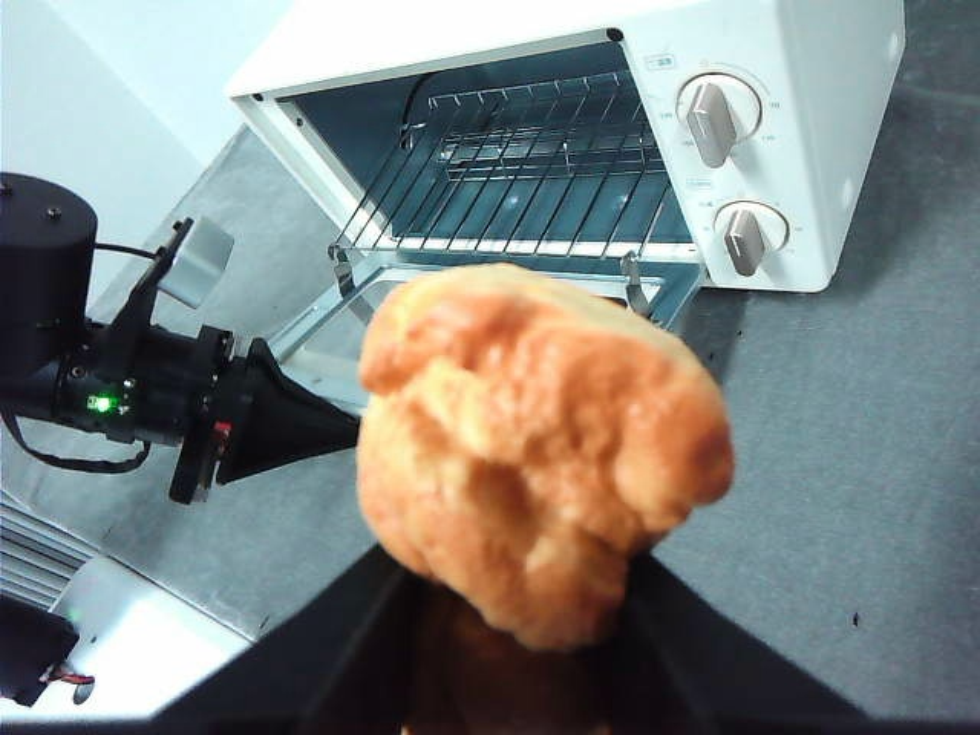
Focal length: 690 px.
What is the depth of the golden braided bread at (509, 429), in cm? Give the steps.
True size: about 4.5 cm
Opposite edges: (369, 331), (661, 535)
Size in the image = sqrt((661 - 369)^2 + (535 - 331)^2) = 356 px
Distance from the camera = focal length * true size / size in the image = 690 * 4.5 / 356 = 8.7 cm
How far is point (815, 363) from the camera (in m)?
0.382
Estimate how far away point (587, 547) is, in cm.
8.3
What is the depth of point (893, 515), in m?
0.322
